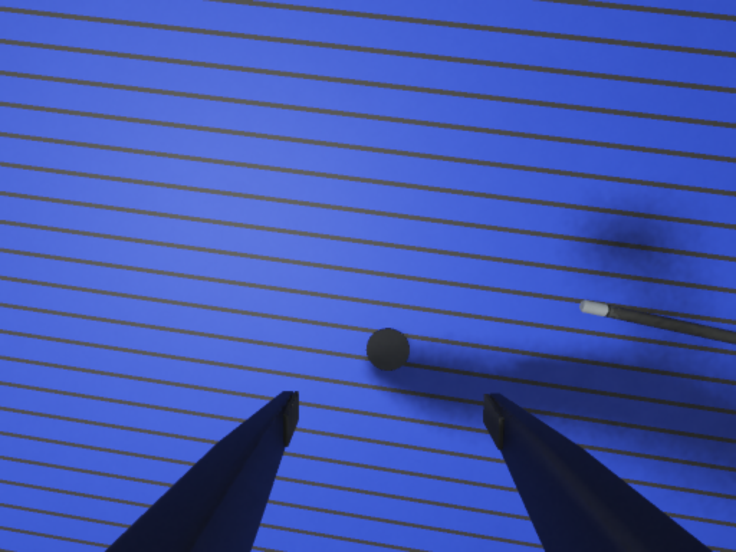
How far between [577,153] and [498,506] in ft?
0.70

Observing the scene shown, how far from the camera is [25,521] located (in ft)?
0.88

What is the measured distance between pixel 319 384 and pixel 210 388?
0.07 meters

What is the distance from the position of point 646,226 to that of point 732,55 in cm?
9.5

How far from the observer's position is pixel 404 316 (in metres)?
0.23

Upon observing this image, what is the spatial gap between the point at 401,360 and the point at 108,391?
186 millimetres

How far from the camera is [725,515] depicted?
238 mm

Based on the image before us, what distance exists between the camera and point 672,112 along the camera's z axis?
0.21 m

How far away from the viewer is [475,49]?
21.4 cm

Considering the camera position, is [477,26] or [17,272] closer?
[477,26]

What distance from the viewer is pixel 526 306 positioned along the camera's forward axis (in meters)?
0.23

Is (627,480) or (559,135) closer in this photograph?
(559,135)

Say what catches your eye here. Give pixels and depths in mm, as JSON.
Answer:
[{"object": "pen", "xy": [659, 321], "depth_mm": 219}, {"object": "coin", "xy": [387, 350], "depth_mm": 236}]

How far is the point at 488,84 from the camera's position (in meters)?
0.22

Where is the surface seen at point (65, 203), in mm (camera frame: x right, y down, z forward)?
(-181, -43, 239)

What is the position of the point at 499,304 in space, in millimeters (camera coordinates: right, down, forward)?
(76, 16, 231)

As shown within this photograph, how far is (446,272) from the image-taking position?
230 millimetres
